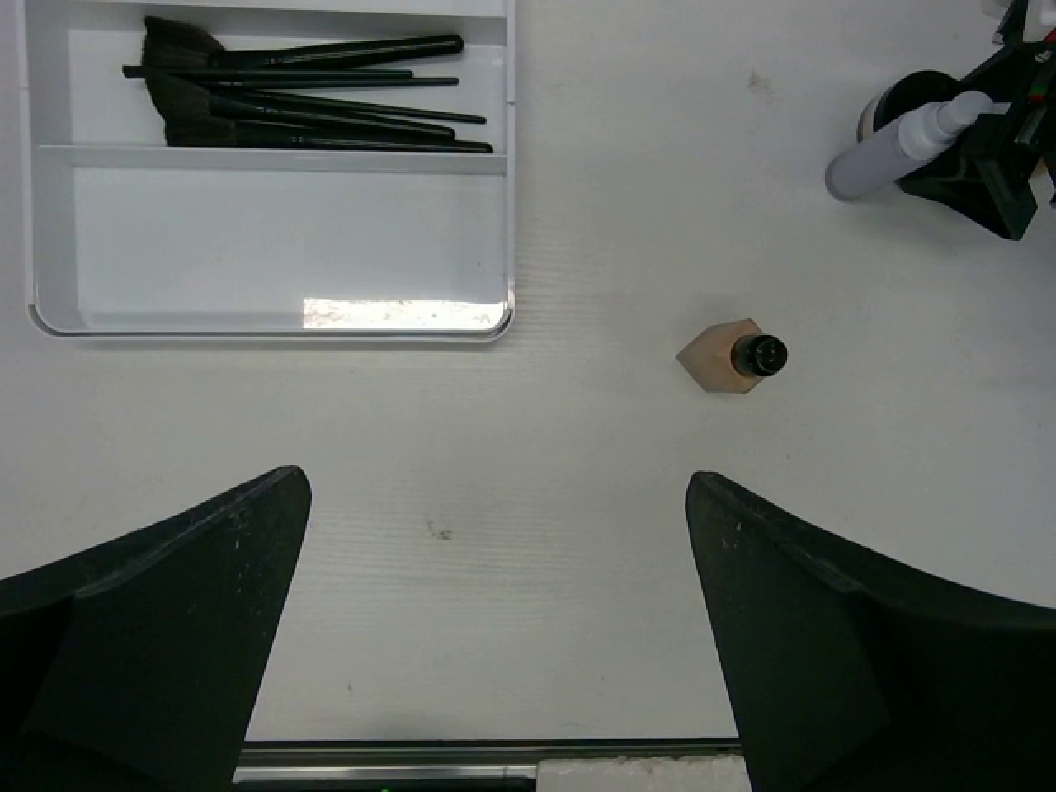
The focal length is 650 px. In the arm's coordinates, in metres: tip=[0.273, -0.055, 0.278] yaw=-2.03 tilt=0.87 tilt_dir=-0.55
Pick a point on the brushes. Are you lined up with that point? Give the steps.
Brushes: pixel (317, 104)
Spot straight below the gripper: (469, 427)
Gap right in the picture ≈ -0.093 m
Gap up in the picture ≈ 0.194 m
Picture right, in the arm's axes = (cos(yaw), sin(yaw)) = (cos(-2.03), sin(-2.03)) = (-0.443, -0.896)
Picture up, in the arm's axes = (-sin(yaw), cos(yaw)) = (0.896, -0.443)
Move = gap right × picture right + gap up × picture up = -0.093 × (-0.443, -0.896) + 0.194 × (0.896, -0.443) = (0.215, -0.003) m
Goal = tip + move = (0.273, -0.055) + (0.215, -0.003) = (0.488, -0.058) m
Distance to move = √(0.215² + (-0.003)²) = 0.215 m
Lined up (within 0.02 m)? 0.215 ≥ 0.02, so no
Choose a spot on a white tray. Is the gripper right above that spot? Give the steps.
White tray: pixel (264, 327)
Spot straight below the gripper: (469, 427)
Gap right in the picture ≈ -0.126 m
Gap up in the picture ≈ 0.060 m
Picture right, in the arm's axes = (cos(yaw), sin(yaw)) = (cos(-2.03), sin(-2.03)) = (-0.443, -0.896)
Picture up, in the arm's axes = (-sin(yaw), cos(yaw)) = (0.896, -0.443)
Move = gap right × picture right + gap up × picture up = -0.126 × (-0.443, -0.896) + 0.060 × (0.896, -0.443) = (0.110, 0.086) m
Goal = tip + move = (0.273, -0.055) + (0.110, 0.086) = (0.383, 0.031) m
Distance to move = √(0.110² + 0.086²) = 0.140 m
Lined up (within 0.02 m)? 0.140 ≥ 0.02, so no
